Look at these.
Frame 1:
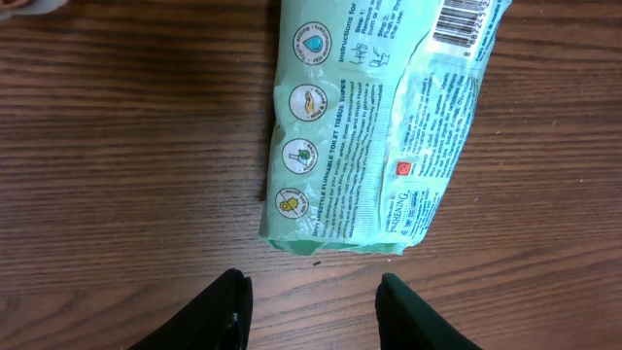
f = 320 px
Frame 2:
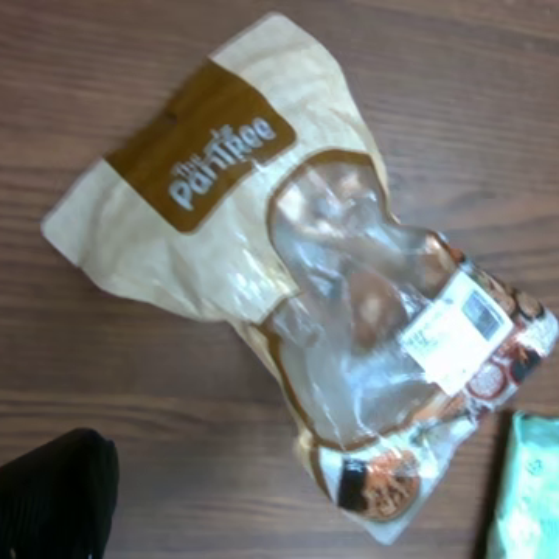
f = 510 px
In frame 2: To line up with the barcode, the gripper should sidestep right.
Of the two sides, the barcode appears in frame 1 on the right.
